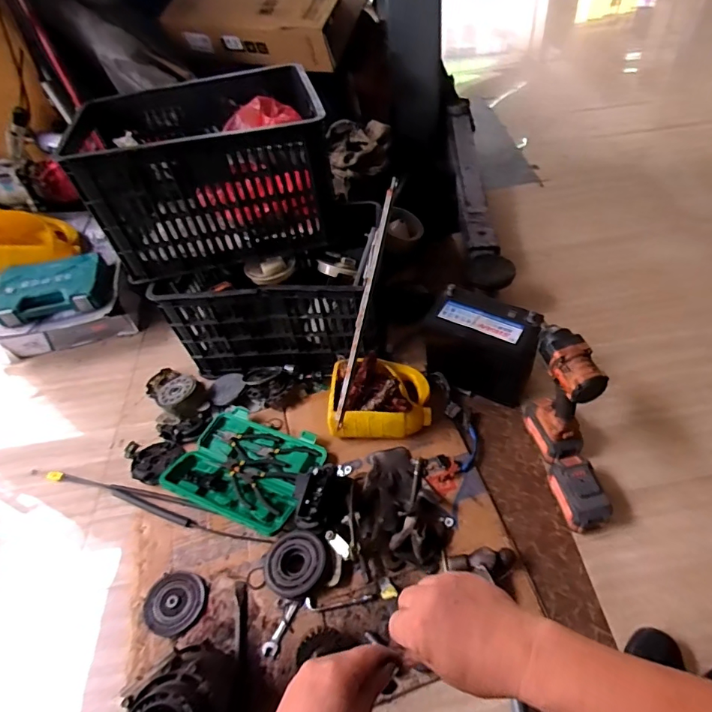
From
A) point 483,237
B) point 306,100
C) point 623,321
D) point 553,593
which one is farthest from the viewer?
point 483,237

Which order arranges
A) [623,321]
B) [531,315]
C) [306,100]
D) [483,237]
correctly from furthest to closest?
[483,237] > [623,321] > [306,100] > [531,315]

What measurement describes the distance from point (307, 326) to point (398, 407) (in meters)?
0.311

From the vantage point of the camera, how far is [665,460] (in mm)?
914

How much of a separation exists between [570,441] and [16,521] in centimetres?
119.2

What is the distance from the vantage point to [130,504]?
1.063 meters

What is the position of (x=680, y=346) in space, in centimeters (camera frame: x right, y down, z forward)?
(84.2, -2.3, 111.9)

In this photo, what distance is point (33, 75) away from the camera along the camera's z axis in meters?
1.597

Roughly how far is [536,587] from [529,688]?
57.6 centimetres

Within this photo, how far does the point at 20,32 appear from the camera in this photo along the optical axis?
1.536m

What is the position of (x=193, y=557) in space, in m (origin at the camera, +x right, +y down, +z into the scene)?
(-0.313, 0.395, 0.955)

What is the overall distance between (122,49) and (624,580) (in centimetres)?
210.6

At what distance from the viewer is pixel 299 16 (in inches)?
60.33

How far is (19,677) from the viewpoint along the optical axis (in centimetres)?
101.9

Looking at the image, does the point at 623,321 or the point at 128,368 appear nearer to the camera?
the point at 623,321

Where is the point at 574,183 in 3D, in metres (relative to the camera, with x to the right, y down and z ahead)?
(0.825, -0.648, 1.674)

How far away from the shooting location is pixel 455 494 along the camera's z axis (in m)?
0.946

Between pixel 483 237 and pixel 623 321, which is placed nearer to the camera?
pixel 623 321

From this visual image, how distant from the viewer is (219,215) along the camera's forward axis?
3.429 ft

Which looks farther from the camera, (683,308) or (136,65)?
(136,65)

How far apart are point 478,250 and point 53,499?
3.989 feet

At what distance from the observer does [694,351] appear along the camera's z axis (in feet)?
3.637

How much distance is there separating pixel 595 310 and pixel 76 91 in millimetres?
1713
